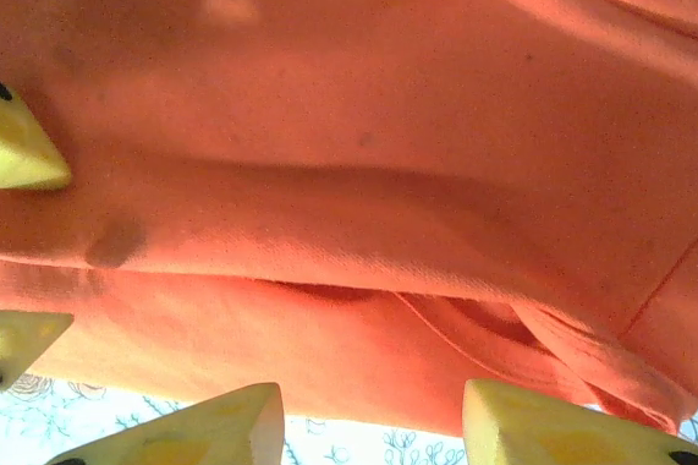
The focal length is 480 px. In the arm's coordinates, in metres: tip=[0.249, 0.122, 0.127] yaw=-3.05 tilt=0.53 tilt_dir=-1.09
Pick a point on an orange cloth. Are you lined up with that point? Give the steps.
Orange cloth: pixel (386, 168)
Going straight down, the gripper lands at: (421, 329)
Offset right in the image ≈ -0.011 m
Offset up in the image ≈ 0.061 m
Image right, in the arm's axes = (cos(yaw), sin(yaw)) = (cos(-3.05), sin(-3.05)) = (-0.996, -0.091)
Image up, in the arm's axes = (-sin(yaw), cos(yaw)) = (0.091, -0.996)
Move = offset right × image right + offset up × image up = -0.011 × (-0.996, -0.091) + 0.061 × (0.091, -0.996) = (0.017, -0.060) m
New position = tip + move = (0.249, 0.122) + (0.017, -0.060) = (0.266, 0.062) m
Length of the move = √(0.017² + (-0.060)²) = 0.062 m
Lined up (within 0.02 m)? 0.062 ≥ 0.02, so no
